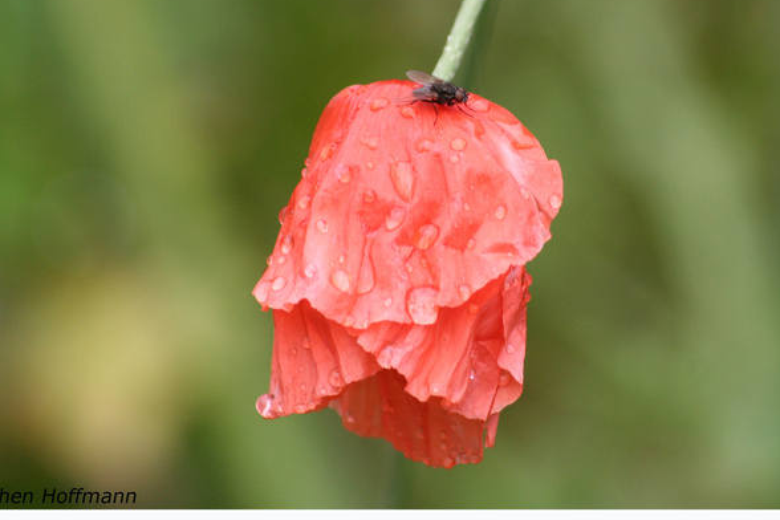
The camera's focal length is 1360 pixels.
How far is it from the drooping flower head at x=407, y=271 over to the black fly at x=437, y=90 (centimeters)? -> 2.0 centimeters
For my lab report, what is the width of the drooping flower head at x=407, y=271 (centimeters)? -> 3.6 centimeters
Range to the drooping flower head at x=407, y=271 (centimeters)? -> 14.3 centimeters
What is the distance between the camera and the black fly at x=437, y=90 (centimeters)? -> 14.8 centimeters
